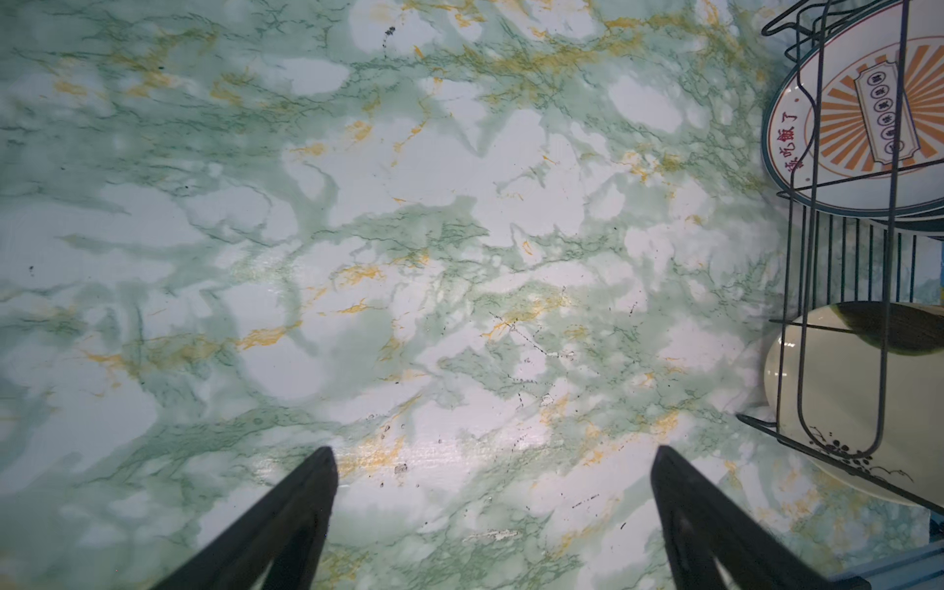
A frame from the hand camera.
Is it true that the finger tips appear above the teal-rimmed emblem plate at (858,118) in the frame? No.
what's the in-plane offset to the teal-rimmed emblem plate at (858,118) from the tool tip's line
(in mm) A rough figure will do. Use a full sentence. Centering the claw on the teal-rimmed emblem plate at (858,118) means moving it 345 mm to the right and 73 mm up.
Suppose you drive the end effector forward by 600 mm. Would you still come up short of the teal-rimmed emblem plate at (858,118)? No
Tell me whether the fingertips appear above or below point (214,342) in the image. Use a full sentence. The fingertips appear below point (214,342) in the image.
